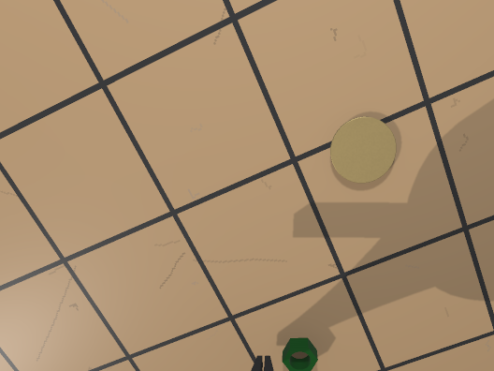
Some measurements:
I need to move sideways to line up with the nut, and the move is 15 mm right.
In the left-right direction, the coin is displaced from the claw by 36 mm right.
For a straight-on approach to point (x=73, y=255), shift the end effector 75 mm left and 44 mm up.
The gripper is lined up with point (x=114, y=268) once it moves 59 mm left and 38 mm up.
The lateral move that lines the hand up with point (x=51, y=363) is 94 mm left.
The approach depth from the fingertips to the coin is about 7 mm.
